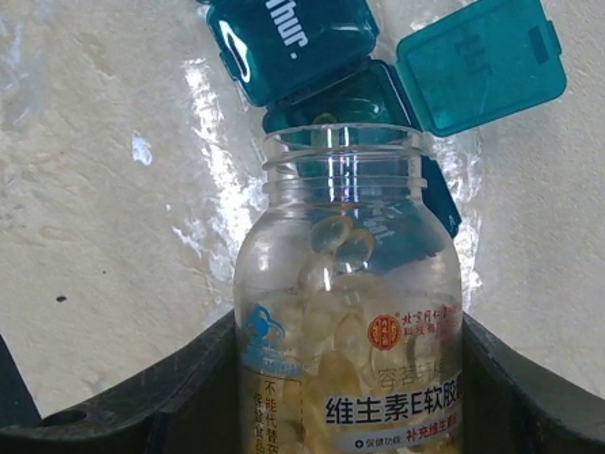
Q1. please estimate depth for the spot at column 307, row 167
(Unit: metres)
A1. 0.108 metres

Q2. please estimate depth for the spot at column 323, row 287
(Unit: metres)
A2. 0.098 metres

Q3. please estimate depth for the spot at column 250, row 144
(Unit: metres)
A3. 0.175 metres

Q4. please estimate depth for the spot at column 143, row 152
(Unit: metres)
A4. 0.178 metres

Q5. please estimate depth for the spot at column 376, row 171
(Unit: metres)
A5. 0.107 metres

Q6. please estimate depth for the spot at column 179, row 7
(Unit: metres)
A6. 0.166 metres

